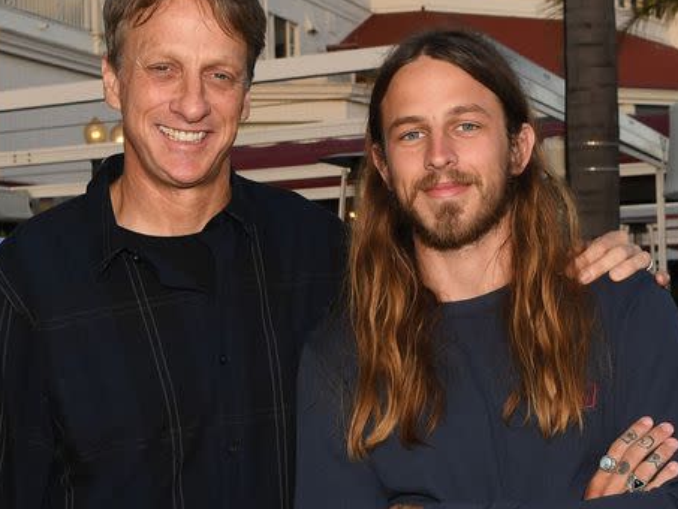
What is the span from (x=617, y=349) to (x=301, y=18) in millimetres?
34137

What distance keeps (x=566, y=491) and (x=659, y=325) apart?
1.14 feet

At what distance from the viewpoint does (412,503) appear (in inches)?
97.5

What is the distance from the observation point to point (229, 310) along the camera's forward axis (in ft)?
8.58

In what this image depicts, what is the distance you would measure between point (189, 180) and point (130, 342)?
32cm

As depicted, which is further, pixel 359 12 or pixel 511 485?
pixel 359 12

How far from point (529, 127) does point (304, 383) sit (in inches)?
27.2

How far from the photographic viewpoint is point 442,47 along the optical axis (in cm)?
266

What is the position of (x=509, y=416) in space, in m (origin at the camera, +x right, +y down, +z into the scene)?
(0.30, 0.28, 2.44)

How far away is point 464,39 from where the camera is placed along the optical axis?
268 centimetres

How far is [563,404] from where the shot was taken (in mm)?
2415

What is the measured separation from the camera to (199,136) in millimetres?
2601

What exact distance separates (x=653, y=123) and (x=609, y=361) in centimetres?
1358

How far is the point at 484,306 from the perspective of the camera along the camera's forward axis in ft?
8.45

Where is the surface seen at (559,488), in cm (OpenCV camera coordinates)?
(38, 41, 241)

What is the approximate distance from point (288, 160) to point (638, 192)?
4413mm

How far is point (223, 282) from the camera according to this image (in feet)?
8.64

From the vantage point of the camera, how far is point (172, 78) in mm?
2616

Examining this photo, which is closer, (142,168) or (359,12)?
(142,168)

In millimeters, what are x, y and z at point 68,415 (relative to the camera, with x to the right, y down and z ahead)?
(-483, 287, 2473)

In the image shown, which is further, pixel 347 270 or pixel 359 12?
pixel 359 12
